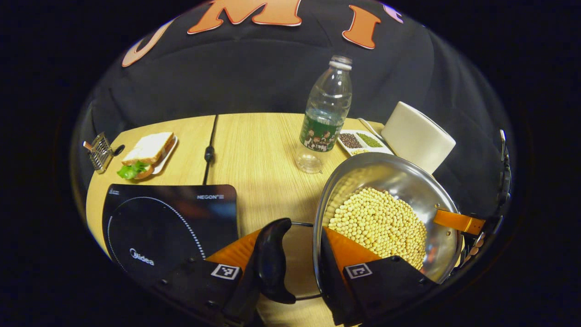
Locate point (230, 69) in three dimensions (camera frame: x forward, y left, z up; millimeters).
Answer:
(289, 158, 283)

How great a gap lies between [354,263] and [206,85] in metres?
0.496

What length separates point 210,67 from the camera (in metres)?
0.265

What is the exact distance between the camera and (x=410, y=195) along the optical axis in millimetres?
196

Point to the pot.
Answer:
(410, 182)

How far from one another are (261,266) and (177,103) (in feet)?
1.662

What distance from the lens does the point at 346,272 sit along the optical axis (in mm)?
59

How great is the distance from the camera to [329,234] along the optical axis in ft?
0.380

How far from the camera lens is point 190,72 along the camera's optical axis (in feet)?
0.844

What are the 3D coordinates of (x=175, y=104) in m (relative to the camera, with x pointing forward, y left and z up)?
(0.320, 0.362, 0.215)

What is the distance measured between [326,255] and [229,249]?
0.248 ft

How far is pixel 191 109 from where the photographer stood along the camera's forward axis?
35.7 centimetres

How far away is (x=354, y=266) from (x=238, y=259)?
79 mm

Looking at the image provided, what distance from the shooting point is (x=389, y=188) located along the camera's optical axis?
0.211 metres

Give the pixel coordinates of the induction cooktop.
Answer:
(171, 219)

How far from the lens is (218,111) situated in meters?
0.398
